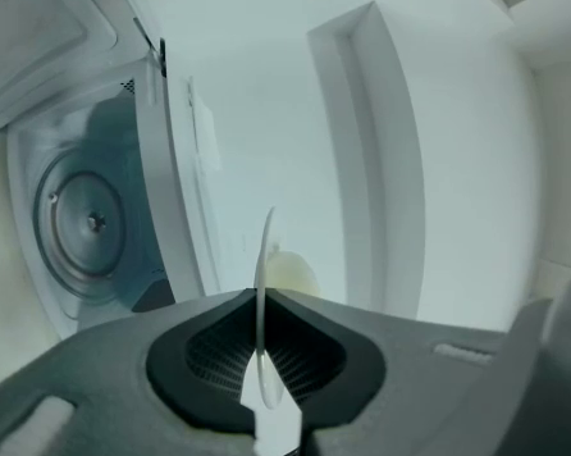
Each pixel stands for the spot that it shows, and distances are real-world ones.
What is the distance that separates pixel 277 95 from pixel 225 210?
0.350 m

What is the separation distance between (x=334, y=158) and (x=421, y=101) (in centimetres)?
27.9

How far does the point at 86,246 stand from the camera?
8.37 inches

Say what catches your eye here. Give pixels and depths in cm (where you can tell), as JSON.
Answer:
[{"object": "bare turntable", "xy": [88, 222], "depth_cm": 22.0}, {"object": "food", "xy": [292, 270]}]

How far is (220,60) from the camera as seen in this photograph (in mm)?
391

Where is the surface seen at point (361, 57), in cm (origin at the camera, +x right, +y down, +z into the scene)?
(25.8, -52.0, 44.8)

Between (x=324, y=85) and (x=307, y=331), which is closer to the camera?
(x=307, y=331)

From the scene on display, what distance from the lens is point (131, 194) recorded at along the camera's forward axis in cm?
34.6

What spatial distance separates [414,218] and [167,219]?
0.563m

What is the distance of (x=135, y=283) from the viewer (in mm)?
317

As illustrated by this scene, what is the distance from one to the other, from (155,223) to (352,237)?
0.557 metres

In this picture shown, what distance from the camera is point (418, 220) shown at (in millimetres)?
474

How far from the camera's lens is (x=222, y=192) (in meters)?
0.481

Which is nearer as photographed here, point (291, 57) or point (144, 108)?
point (144, 108)

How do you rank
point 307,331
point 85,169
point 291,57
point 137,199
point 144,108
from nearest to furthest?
point 307,331
point 144,108
point 85,169
point 137,199
point 291,57

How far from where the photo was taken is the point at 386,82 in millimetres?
414

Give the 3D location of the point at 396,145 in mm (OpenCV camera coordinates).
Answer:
(315, -219, 475)

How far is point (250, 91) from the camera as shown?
0.433 meters
